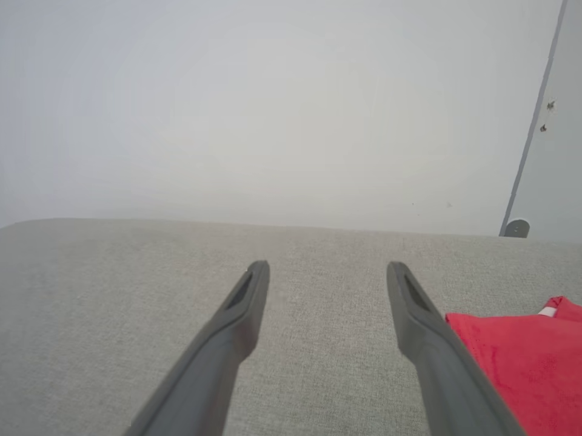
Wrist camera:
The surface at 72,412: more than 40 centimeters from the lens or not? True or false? False.
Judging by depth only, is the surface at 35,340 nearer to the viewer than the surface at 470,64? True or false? True.
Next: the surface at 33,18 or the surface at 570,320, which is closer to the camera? The surface at 570,320.
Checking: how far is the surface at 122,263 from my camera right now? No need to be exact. 39 centimeters.
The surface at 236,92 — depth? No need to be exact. 56 centimeters.
